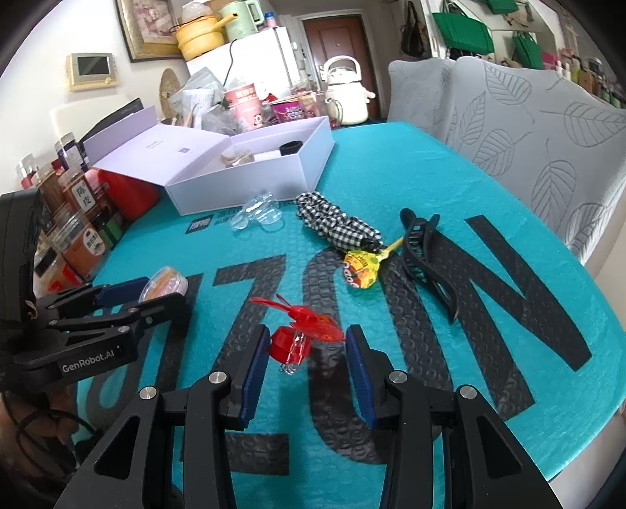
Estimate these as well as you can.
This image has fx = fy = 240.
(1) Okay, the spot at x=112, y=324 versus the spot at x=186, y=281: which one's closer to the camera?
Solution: The spot at x=112, y=324.
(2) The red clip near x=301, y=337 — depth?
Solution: ~10.9 cm.
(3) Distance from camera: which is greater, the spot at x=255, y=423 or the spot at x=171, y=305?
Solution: The spot at x=171, y=305.
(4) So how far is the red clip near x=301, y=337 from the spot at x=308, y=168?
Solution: ~22.5 cm.
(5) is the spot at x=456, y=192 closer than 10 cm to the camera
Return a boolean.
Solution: False
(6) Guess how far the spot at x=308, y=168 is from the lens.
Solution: ~27.5 cm.
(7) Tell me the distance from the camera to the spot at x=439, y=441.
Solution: ~8.5 cm.
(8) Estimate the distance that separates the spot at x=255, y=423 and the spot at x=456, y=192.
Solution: ~28.4 cm.
